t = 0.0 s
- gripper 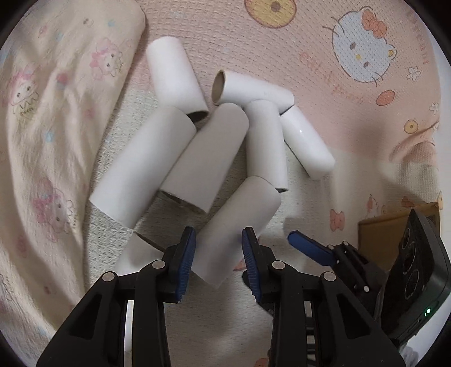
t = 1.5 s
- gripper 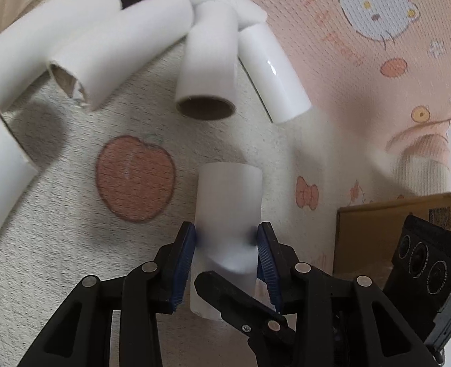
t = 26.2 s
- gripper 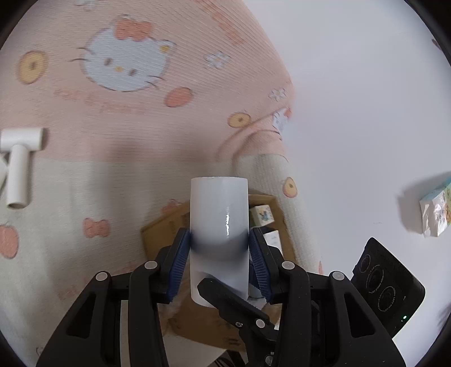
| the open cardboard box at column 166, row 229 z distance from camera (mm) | 264 |
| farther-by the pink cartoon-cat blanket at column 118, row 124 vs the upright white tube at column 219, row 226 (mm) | 214 |
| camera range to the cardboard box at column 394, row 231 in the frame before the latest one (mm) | 209 |
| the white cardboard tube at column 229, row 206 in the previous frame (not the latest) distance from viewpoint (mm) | 117 |
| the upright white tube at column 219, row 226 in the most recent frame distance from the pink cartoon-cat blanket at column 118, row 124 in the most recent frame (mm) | 358 |
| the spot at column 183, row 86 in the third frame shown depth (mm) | 341 |
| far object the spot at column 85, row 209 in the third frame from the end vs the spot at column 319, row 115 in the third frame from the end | spot at column 319, row 115 in the third frame from the end |
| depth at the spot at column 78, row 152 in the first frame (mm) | 101 |
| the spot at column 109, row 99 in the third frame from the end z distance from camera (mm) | 123 |
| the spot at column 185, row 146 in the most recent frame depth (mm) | 481 |
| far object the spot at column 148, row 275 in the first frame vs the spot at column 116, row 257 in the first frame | spot at column 116, row 257 in the first frame |
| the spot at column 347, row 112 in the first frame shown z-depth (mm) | 276 |
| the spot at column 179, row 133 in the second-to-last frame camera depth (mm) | 146 |
